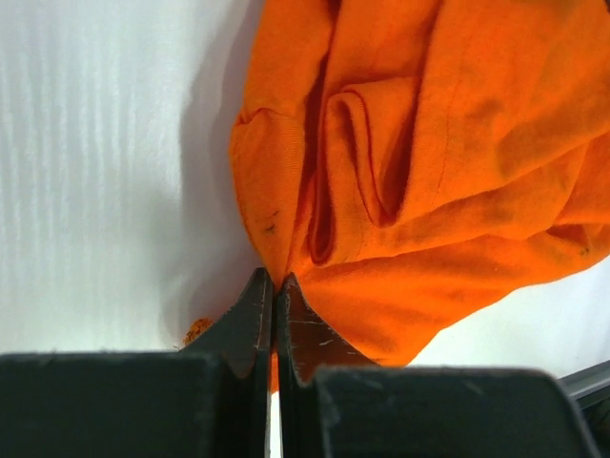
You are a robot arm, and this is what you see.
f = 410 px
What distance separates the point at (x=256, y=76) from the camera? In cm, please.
13.6 centimetres
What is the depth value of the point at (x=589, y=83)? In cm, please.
20.4 centimetres
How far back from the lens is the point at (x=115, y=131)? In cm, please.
12.1 centimetres
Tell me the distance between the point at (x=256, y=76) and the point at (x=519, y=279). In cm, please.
17.2 centimetres
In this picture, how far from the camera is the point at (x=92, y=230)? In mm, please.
127 millimetres
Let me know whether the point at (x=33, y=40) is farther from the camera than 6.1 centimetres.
yes
